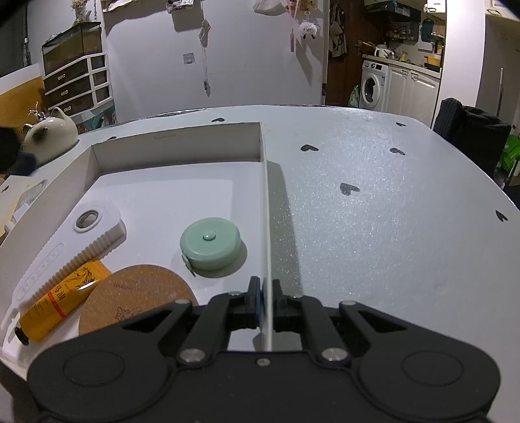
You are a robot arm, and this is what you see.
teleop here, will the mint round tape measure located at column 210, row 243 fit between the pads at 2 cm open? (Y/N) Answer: N.
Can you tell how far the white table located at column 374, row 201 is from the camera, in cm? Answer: Maybe 25.8 cm.
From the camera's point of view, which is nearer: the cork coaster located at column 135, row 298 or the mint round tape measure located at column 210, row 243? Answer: The cork coaster is closest.
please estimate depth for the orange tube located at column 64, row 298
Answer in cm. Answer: Estimated at 14.2 cm.
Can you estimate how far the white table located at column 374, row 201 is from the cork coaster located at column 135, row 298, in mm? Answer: Roughly 257 mm.
